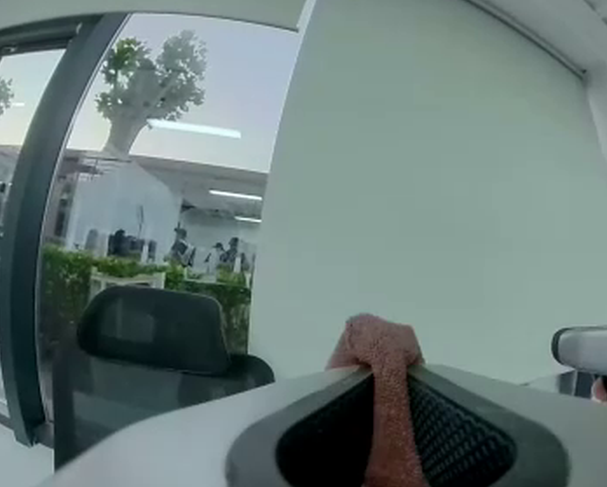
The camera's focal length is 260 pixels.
**Question:** Which has the larger distance to the camera, the chair at column 152, row 339 or the point at column 231, row 187?
**Answer:** The point at column 231, row 187

**Question:** Let me check the distance from the point at column 478, row 89 to the point at column 231, row 187.
**Answer:** About 99.7 cm

**Question:** How far is the point at column 583, row 170 from me, looking through this camera?
**Answer:** About 80.8 cm

**Question:** In this picture, how far from the camera is the point at column 546, row 41?
**Answer:** About 87.6 cm

